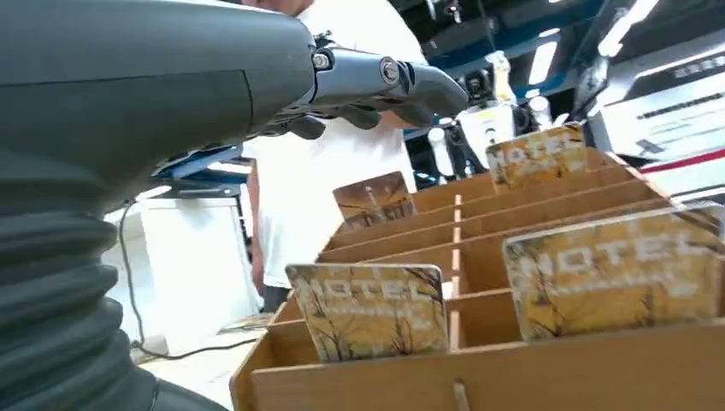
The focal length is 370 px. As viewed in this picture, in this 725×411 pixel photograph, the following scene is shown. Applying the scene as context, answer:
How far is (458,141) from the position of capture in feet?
5.996

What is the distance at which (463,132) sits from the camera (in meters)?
1.802

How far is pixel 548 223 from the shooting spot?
0.194 meters

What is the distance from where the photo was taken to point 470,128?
70.26 inches

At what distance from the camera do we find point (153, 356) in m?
0.562
